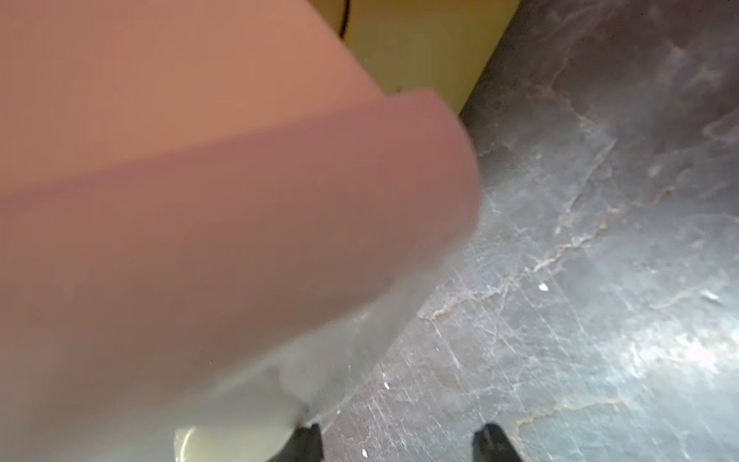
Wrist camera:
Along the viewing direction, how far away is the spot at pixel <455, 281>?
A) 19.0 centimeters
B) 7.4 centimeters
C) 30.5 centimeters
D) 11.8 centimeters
A

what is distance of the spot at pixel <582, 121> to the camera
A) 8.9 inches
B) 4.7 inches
B

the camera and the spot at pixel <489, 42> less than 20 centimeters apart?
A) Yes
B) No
A

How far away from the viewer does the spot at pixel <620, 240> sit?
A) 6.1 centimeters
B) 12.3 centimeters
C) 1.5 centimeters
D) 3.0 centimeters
B

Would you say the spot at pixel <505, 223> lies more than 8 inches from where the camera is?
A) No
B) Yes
A

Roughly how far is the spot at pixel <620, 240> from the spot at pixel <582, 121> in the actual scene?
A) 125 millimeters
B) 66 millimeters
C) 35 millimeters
C

